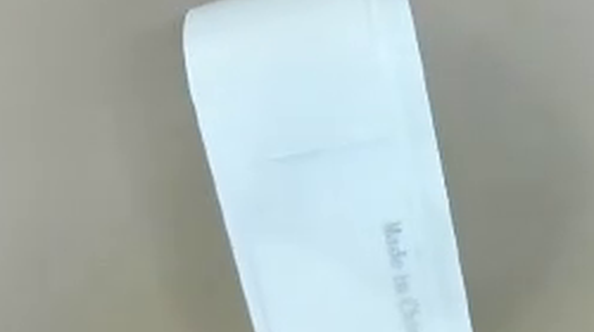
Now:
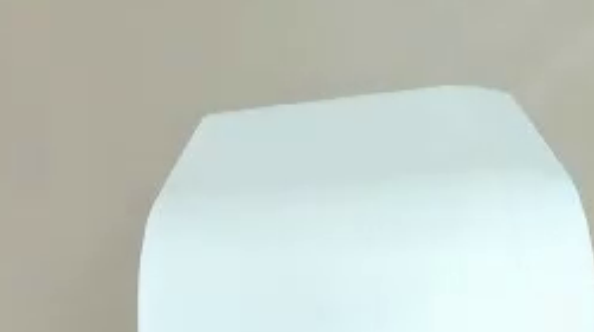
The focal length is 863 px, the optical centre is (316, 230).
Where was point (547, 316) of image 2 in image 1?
moved
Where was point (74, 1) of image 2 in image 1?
out of view
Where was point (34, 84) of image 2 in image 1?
out of view
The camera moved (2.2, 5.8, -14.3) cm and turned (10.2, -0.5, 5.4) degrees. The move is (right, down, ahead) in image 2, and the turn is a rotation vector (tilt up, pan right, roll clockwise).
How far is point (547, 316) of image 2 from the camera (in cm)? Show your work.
Match in image 1: it moved, so can't triangulate
Depth ≈ 8.0 cm
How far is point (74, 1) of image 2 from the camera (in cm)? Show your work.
Match in image 1: out of view, so can't triangulate
Depth ≈ 38.1 cm
